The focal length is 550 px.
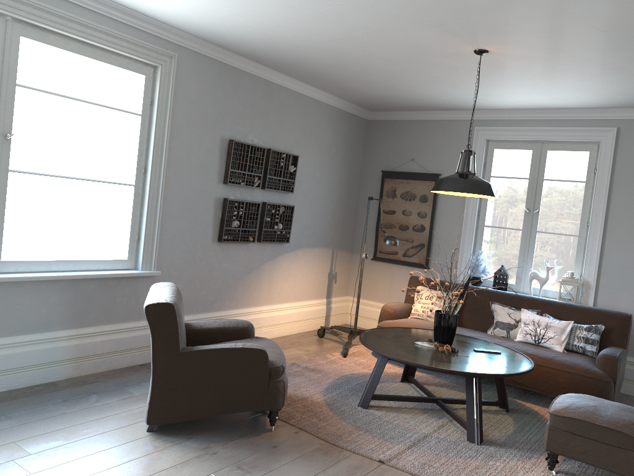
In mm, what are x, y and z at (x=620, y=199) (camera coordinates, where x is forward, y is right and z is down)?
(5400, 2987, -339)

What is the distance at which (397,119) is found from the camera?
6832mm

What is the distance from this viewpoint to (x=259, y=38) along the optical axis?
14.5ft

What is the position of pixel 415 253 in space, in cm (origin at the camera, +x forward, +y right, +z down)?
(660, 119, 23)

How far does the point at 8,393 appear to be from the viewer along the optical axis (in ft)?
11.8

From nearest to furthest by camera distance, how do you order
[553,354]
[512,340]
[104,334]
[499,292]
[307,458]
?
[307,458] < [104,334] < [553,354] < [512,340] < [499,292]

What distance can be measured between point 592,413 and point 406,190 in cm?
386

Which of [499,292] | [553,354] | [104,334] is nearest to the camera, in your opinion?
[104,334]

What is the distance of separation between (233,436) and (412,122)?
15.0 ft

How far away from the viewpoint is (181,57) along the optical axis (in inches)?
180

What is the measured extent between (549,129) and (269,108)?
293 centimetres

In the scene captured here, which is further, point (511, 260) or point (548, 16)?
point (511, 260)

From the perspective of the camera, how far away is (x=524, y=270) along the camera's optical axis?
5933 millimetres

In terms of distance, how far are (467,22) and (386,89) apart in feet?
6.98

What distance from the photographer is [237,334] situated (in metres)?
3.96

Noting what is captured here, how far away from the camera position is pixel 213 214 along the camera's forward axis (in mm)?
5064

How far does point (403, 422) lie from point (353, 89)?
3479 millimetres

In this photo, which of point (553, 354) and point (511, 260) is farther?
point (511, 260)

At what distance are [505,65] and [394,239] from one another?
1774 millimetres

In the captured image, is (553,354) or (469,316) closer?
(553,354)

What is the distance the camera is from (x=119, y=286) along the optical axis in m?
4.33

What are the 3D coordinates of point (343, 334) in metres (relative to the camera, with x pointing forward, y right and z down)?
(6.47, 0.32, 1.18)

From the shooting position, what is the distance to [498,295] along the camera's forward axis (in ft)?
18.0
